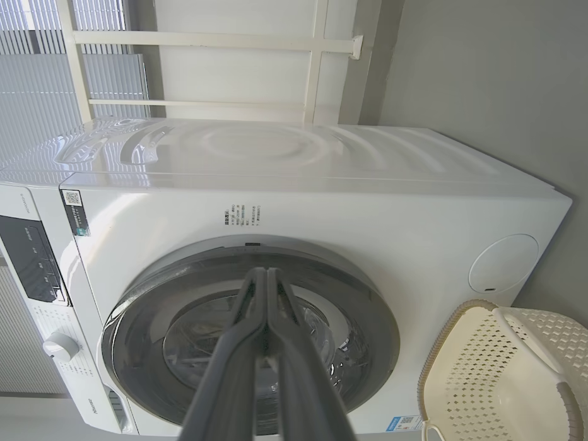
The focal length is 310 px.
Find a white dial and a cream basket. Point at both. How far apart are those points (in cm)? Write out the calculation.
White dial: pixel (59, 346), depth ≈ 49.7 cm
Cream basket: pixel (530, 392), depth ≈ 47.3 cm
Offset in the image plane ≈ 76.6 cm
Depth offset = 49.7 - 47.3 = 2.4 cm
Total distance = √(offset in the image plane² + depth offset²) = √(76.6² + 2.4²) = 76.6 cm
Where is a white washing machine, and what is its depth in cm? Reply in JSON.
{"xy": [141, 210], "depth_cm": 38.3}
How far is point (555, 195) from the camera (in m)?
0.40
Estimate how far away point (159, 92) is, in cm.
106.4
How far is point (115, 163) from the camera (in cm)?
43.3
